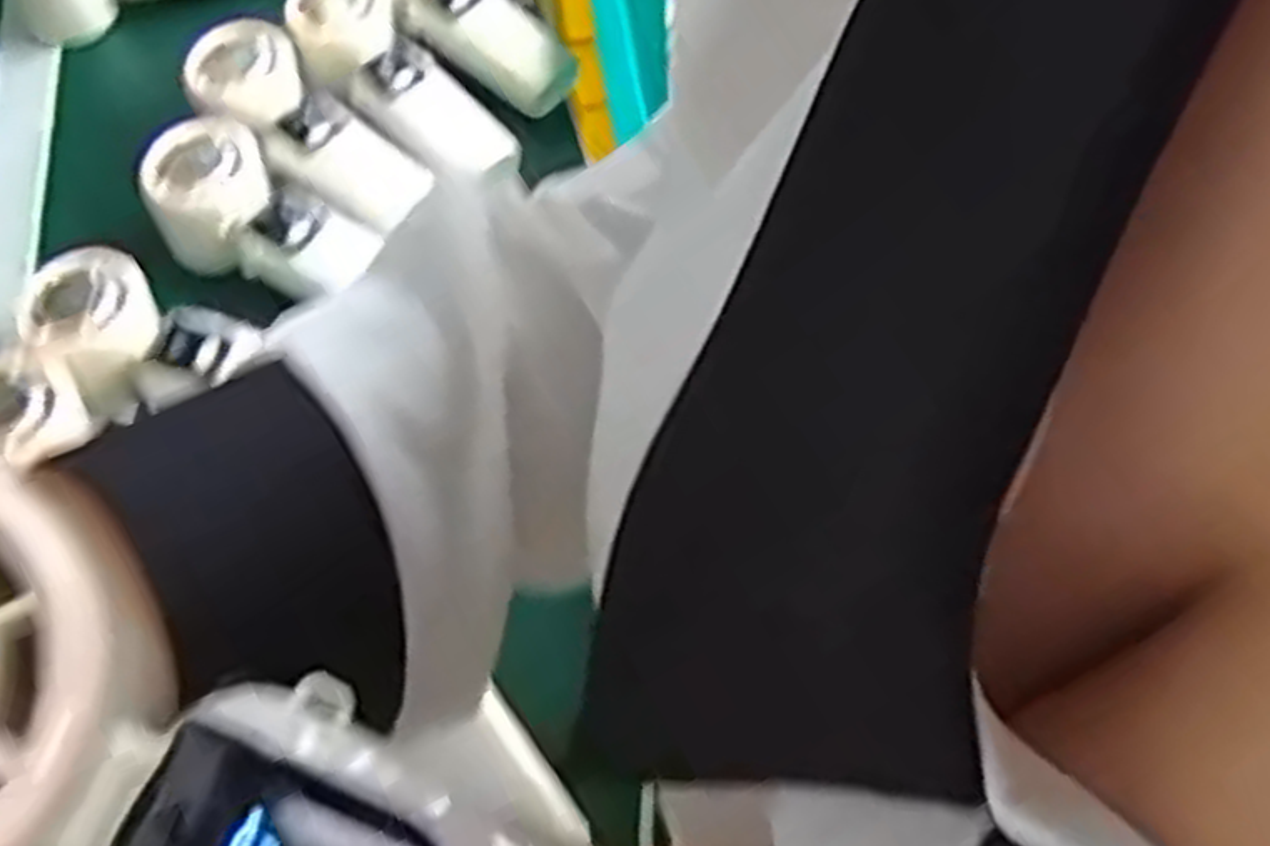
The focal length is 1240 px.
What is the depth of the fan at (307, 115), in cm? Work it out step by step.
Edge pixels: (204, 35), (398, 225)
Actual span ≈ 14.3 cm
Apparent span = sqrt((398 - 204)^2 + (225 - 35)^2) = 272 px
Distance from the camera = focal length * actual span / apparent span = 1240 * 14.3 / 272 = 65.2 cm
